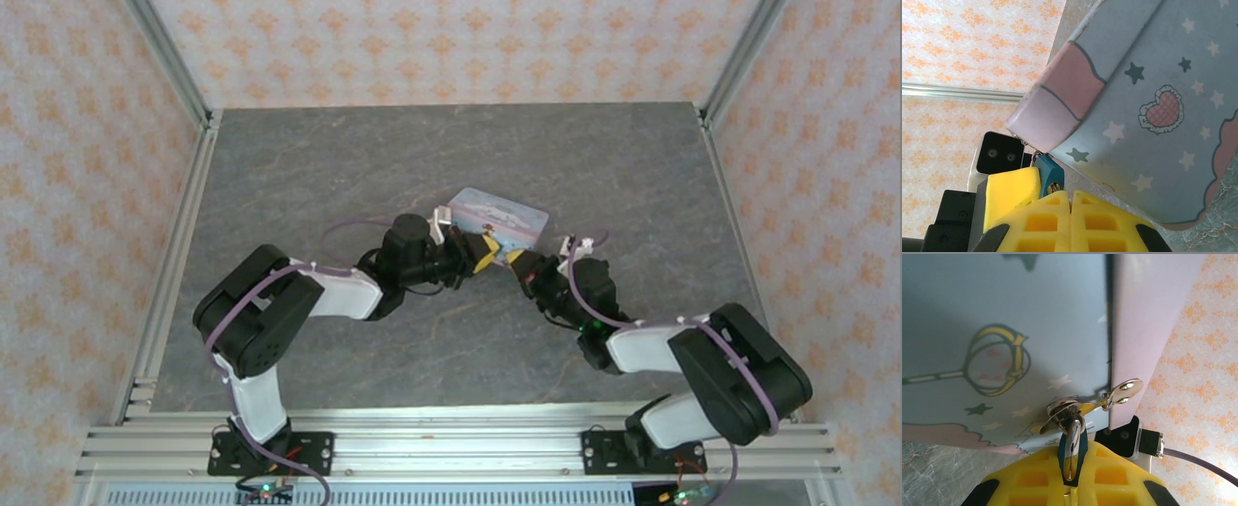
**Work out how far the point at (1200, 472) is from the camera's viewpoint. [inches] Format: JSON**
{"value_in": 22.4}

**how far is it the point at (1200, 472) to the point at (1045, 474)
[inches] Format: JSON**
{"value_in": 26.1}

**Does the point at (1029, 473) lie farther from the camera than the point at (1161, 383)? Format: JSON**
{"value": false}

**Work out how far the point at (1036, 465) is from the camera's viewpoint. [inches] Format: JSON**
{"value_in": 2.9}

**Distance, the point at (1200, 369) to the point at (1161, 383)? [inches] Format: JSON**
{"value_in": 4.2}

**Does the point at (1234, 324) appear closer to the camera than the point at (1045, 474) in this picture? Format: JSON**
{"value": false}

